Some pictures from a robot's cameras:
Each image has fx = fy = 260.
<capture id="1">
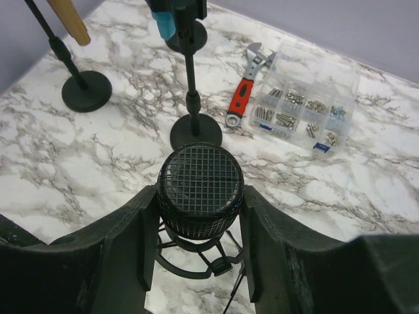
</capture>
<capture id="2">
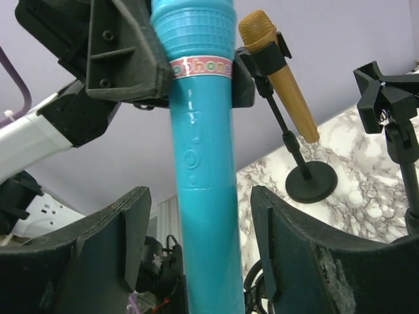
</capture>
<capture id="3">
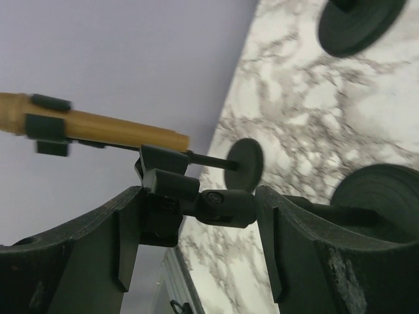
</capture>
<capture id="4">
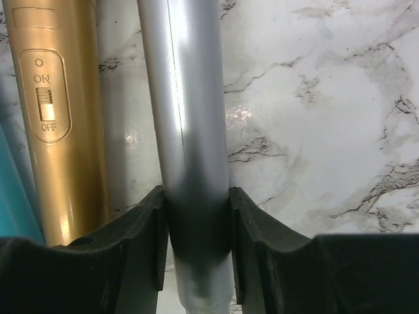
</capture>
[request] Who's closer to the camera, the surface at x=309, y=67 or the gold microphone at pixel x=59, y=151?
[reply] the gold microphone at pixel x=59, y=151
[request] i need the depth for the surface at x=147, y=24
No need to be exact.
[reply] 102 mm
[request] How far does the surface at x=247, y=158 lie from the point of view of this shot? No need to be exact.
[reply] 153 mm
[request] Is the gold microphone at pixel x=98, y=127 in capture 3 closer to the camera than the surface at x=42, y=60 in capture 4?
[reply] no
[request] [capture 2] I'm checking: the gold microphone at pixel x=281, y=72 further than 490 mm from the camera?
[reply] no
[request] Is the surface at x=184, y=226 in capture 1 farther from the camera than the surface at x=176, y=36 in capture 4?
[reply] yes
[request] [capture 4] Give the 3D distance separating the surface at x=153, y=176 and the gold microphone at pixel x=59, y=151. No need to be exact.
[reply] 52 mm
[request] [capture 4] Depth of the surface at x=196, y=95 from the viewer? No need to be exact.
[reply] 105 mm
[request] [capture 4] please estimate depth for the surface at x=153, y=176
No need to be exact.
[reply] 152 mm
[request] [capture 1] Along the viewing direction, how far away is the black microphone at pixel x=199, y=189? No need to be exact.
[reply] 118 mm
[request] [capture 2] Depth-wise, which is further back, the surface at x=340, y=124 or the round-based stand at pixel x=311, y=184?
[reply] the surface at x=340, y=124
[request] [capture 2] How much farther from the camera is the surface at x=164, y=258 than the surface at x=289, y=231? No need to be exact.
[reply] 461 mm
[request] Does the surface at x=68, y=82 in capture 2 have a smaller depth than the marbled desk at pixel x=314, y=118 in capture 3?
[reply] no
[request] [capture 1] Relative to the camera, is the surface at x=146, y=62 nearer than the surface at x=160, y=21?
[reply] no
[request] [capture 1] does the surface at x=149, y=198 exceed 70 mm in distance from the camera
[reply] yes
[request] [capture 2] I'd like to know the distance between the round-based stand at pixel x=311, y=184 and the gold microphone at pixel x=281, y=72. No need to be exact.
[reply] 269 mm
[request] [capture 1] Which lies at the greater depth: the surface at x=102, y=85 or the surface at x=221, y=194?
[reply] the surface at x=102, y=85
